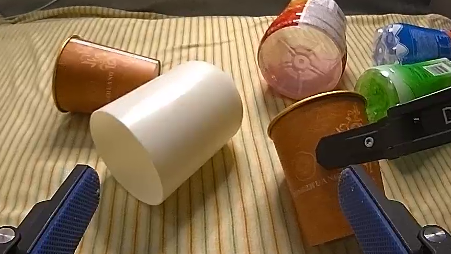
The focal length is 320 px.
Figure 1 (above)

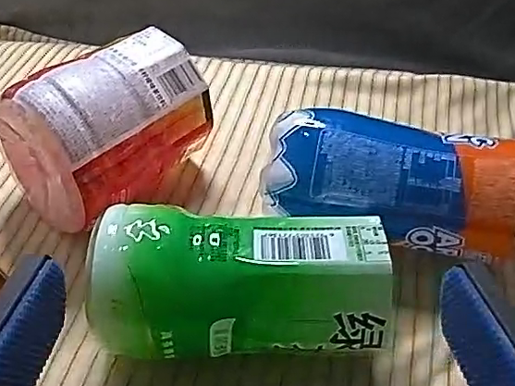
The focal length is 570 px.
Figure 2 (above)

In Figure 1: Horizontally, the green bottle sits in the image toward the right.
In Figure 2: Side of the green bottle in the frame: left.
